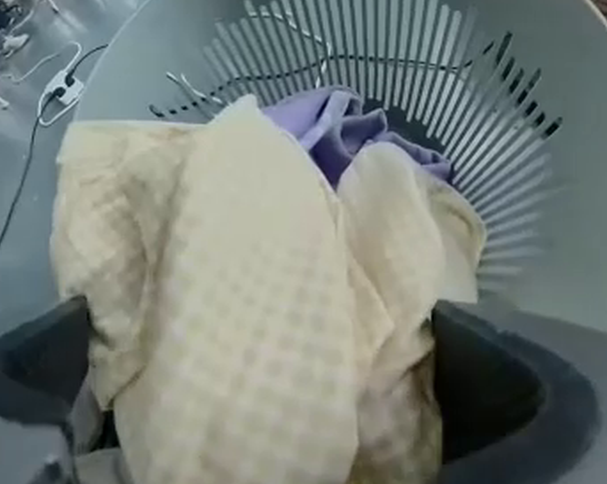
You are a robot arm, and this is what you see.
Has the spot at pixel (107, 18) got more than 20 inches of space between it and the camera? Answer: yes
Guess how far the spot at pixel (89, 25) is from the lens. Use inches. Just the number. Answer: 27.5
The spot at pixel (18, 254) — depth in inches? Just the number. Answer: 18.2
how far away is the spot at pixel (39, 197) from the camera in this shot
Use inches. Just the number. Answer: 19.3
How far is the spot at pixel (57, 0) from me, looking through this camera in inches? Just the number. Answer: 40.3
